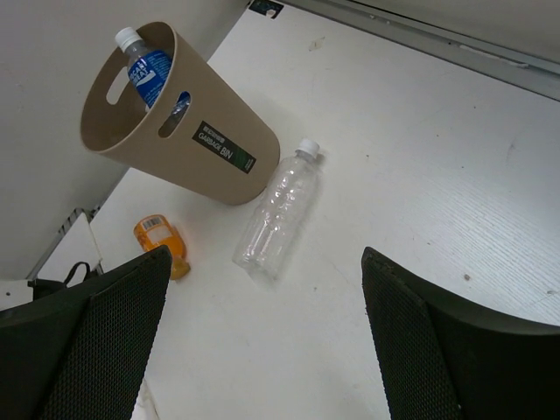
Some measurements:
the spot at (467, 105) camera distance ... 0.436 m
the spot at (466, 310) camera distance ... 0.081 m
the spot at (255, 161) camera distance ... 0.529 m
the spot at (85, 166) camera distance ... 0.862 m
the spot at (189, 91) camera distance ... 0.400 m
the spot at (195, 340) camera distance ... 0.562 m
sensor-to-spot at (221, 270) distance ... 0.576 m
